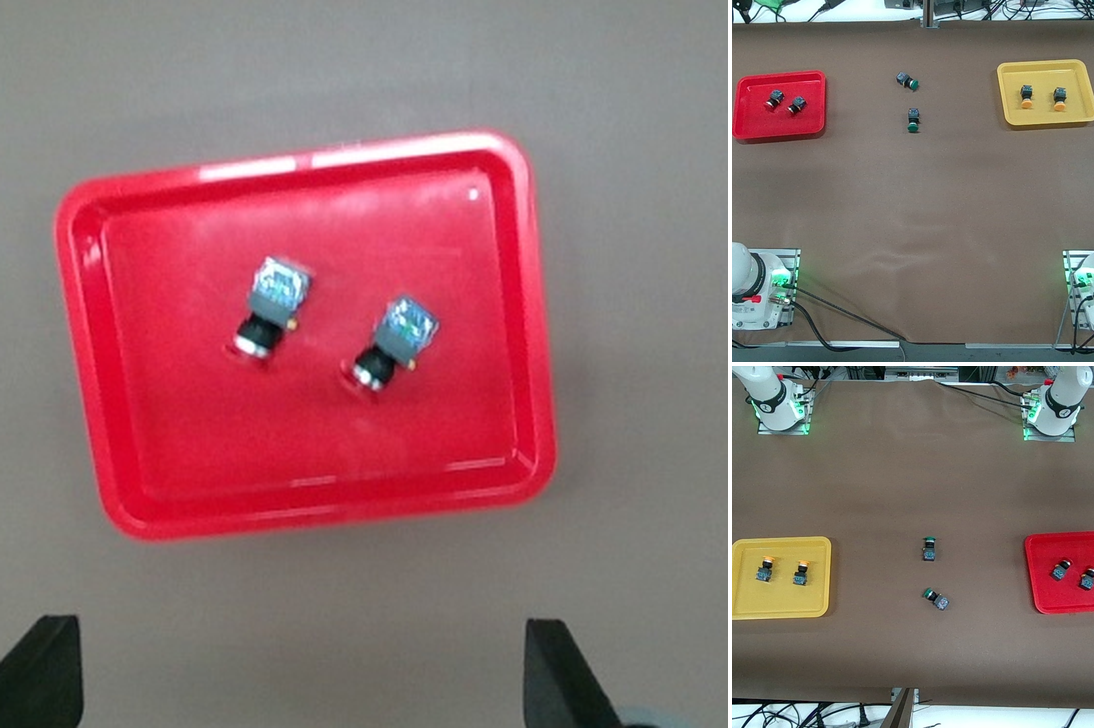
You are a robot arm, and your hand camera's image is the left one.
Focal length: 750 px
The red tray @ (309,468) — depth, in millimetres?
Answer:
Its depth is about 567 mm.
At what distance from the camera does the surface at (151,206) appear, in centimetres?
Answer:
I'd estimate 53.4 cm.
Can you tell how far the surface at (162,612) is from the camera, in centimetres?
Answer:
Around 59.1 cm.
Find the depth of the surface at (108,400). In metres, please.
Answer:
Around 0.540 m.
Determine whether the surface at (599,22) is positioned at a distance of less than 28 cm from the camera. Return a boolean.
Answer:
False
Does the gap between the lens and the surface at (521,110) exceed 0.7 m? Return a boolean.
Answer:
False
